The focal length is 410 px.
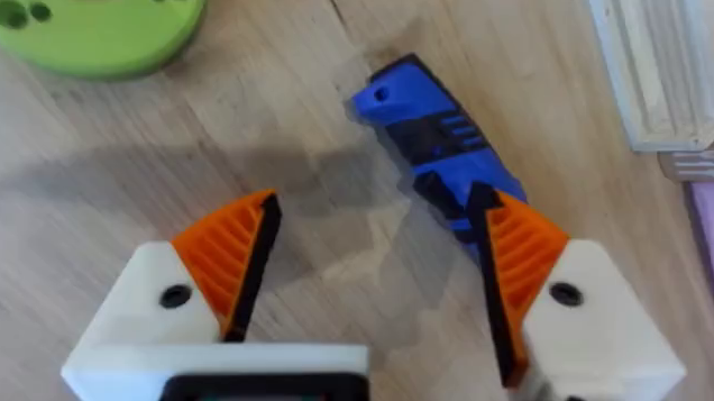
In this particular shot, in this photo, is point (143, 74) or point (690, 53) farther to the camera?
point (690, 53)

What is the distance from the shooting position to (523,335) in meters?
0.11

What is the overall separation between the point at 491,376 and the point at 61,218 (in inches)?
10.85

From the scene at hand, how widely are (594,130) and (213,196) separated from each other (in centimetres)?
30.0

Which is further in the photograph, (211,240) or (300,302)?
(300,302)

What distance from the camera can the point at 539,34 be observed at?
30.0 cm

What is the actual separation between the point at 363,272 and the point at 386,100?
0.336 feet

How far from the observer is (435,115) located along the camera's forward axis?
0.20m

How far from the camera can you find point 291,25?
216mm

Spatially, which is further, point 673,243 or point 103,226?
point 673,243

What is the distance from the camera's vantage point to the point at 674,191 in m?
0.39

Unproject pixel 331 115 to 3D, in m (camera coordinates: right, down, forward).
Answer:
(-0.014, -0.048, 0.230)

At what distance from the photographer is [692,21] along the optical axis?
300 mm

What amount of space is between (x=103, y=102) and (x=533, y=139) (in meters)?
0.27

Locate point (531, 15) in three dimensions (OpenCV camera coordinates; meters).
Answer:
(0.127, -0.135, 0.295)

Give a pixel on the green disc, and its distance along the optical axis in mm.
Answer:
[98,30], 162 mm

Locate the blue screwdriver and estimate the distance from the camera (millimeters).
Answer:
(433,139), 206 millimeters

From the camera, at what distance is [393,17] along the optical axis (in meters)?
0.24

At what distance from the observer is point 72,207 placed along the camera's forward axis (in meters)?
0.18
